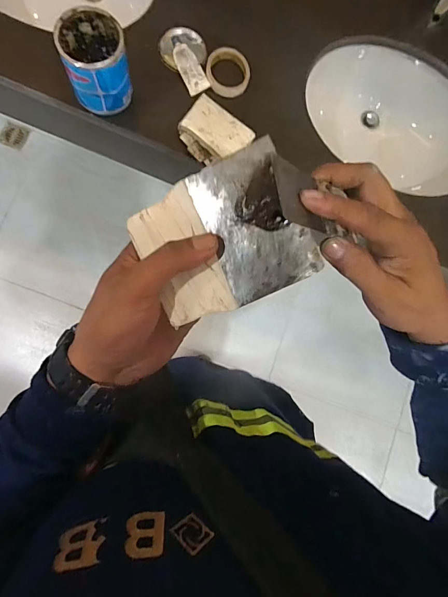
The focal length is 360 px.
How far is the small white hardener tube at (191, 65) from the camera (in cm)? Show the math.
Endpoints: (175, 41), (201, 93)
Physical size ≈ 11.6 cm
Apparent size = √((201 − 175)² + (93 − 41)²) = 58 px
Depth = focal length × physical size / apparent size = 360 × 11.6 / 58 = 72.0 cm
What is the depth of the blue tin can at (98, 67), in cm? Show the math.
Endpoints: (76, 6), (118, 113)
Physical size ≈ 20.3 cm
Apparent size = √((118 − 76)² + (113 − 6)²) = 115 px
Depth = focal length × physical size / apparent size = 360 × 20.3 / 115 = 63.5 cm
